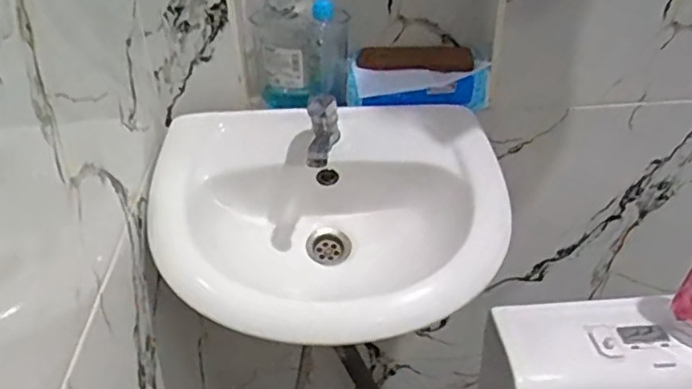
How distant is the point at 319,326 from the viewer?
2.091ft

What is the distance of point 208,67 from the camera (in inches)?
31.70

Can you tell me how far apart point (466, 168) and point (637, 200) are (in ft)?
1.169

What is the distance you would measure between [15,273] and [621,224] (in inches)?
35.00

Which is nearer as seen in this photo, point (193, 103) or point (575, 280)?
point (193, 103)

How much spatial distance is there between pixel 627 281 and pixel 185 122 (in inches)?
30.26

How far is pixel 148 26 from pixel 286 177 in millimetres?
257

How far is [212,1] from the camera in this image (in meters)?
0.760

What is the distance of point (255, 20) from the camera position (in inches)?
31.33

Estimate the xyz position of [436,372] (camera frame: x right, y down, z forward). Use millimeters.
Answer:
(171, 338, 1159)

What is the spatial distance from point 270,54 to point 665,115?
0.564m

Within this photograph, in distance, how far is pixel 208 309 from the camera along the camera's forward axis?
2.119ft

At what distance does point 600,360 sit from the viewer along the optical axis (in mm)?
776

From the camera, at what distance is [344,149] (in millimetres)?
787

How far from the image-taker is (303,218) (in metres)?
0.829

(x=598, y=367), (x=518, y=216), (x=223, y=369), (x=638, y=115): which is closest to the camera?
(x=598, y=367)

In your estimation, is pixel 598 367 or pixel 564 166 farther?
pixel 564 166

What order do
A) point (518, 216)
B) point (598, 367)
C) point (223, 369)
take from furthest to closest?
point (223, 369) > point (518, 216) > point (598, 367)

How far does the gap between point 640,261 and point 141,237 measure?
79.4 centimetres

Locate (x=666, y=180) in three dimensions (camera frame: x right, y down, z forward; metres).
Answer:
(0.480, -0.021, 0.935)

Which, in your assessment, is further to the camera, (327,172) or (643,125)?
(643,125)

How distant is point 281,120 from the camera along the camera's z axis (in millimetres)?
816

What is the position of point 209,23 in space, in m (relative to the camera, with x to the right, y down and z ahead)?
(-0.172, -0.215, 0.774)
